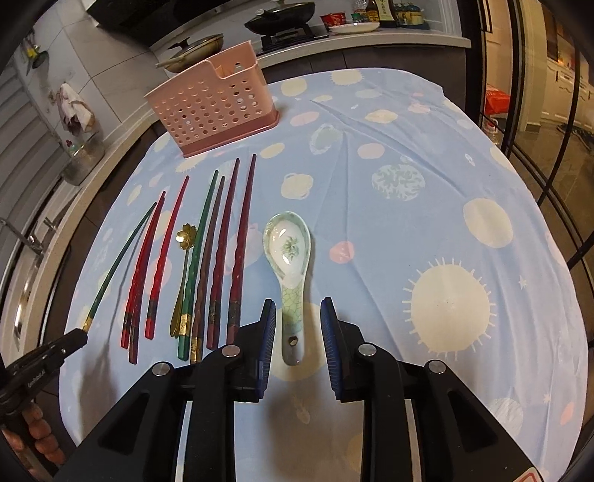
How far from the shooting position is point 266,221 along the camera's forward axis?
21.3 centimetres

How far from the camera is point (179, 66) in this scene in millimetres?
714

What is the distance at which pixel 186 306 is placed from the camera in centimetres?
18.0

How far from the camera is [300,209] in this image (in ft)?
0.684

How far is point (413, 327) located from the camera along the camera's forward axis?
12.5 cm

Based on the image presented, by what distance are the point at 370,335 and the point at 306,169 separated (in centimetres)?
17.7

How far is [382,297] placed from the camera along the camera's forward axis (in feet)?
0.469

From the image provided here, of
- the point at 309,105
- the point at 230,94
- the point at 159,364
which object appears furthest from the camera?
the point at 309,105

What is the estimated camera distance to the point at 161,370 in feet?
0.201

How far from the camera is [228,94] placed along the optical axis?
0.280 meters

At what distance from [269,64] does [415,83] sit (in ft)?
1.736

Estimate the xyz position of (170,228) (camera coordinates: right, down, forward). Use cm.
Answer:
(-15.5, -1.7, 25.7)

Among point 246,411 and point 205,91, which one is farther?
point 205,91

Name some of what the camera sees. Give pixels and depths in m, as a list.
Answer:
- ceramic spoon [290, 271]: 0.167 m

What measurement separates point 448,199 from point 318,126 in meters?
0.200

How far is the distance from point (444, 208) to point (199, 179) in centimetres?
30.0

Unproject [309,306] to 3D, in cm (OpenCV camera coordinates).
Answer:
(0.9, 4.5, 15.5)

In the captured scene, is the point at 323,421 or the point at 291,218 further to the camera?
the point at 291,218
